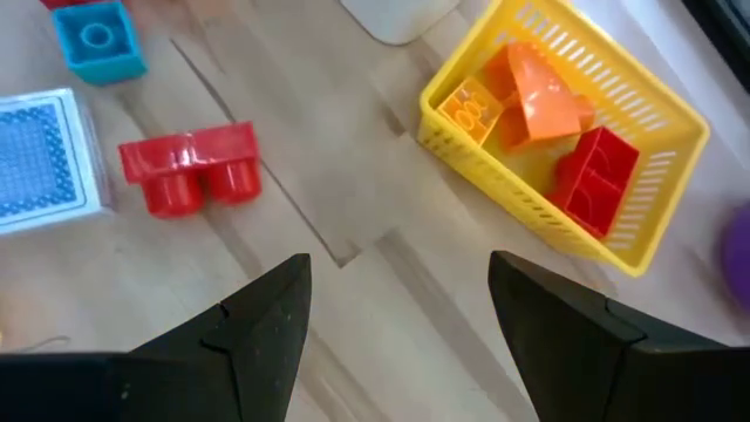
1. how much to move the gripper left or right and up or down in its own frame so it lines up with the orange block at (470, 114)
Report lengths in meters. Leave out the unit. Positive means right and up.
(0.047, 0.028)
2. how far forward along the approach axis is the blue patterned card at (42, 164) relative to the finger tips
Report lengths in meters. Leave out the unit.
0.084
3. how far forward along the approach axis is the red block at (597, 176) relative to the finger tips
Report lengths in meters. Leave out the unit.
0.118
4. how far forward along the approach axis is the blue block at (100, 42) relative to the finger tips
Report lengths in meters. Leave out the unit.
0.120
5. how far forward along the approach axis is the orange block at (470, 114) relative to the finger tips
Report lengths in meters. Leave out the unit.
0.138
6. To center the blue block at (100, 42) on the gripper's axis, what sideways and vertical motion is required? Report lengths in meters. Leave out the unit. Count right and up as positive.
(-0.153, 0.067)
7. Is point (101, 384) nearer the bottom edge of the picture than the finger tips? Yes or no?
Yes.
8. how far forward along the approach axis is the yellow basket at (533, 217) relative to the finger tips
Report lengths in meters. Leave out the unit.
0.117
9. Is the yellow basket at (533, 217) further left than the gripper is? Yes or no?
No.
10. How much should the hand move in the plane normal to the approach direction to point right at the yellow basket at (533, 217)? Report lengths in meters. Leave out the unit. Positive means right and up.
(0.085, -0.029)
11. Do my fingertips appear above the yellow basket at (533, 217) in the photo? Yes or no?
No.
